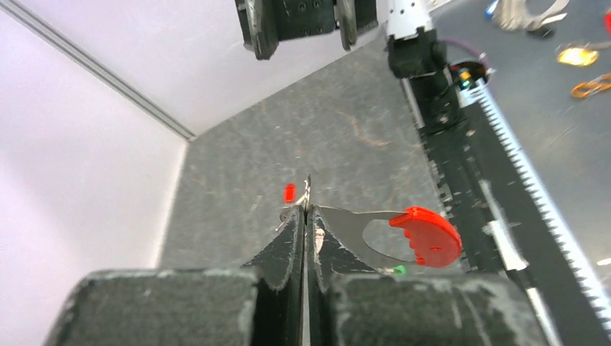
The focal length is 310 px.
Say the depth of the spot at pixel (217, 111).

101.7 cm

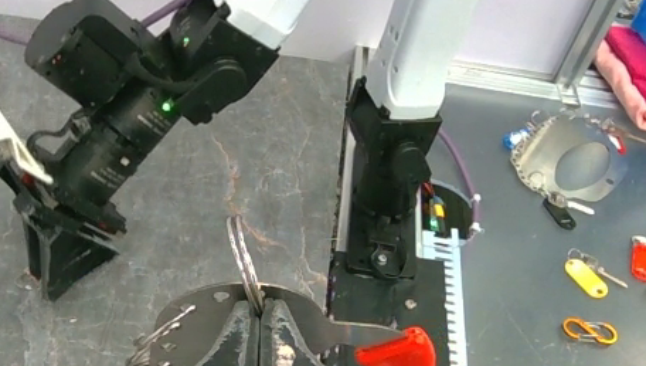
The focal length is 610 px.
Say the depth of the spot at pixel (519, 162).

75.8 cm

